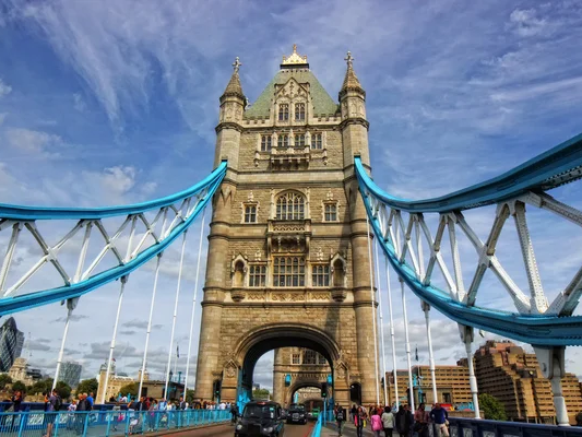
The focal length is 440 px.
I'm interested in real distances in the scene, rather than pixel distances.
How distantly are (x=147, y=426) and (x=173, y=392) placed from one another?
2482cm

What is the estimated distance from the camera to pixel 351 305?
2579 centimetres

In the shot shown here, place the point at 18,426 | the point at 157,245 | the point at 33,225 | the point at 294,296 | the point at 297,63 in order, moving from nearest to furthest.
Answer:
the point at 18,426, the point at 33,225, the point at 157,245, the point at 294,296, the point at 297,63

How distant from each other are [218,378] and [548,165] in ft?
69.5

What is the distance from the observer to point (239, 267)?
27.4 meters

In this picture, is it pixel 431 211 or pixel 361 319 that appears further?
pixel 361 319

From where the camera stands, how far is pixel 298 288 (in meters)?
26.5

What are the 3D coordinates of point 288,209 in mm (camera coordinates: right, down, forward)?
(-158, -627, 29258)

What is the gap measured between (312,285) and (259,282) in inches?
131

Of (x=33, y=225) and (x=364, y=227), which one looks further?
(x=364, y=227)

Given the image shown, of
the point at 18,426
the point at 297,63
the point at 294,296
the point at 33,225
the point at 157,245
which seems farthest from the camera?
the point at 297,63

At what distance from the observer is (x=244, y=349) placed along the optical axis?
2548 centimetres

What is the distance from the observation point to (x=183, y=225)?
2483 cm

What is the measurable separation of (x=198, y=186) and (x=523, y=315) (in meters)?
20.2

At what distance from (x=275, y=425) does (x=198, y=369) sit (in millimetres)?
12551

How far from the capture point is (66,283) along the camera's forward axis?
569 inches

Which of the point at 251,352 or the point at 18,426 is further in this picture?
the point at 251,352

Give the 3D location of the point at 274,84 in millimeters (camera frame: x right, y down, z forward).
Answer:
(-1329, -10754, 34944)

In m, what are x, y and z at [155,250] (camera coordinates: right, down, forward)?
(-6.68, 1.59, 21.27)

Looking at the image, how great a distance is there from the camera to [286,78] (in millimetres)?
35909

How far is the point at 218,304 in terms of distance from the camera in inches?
1018

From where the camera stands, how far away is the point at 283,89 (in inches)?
1336

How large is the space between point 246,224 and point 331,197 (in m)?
5.95
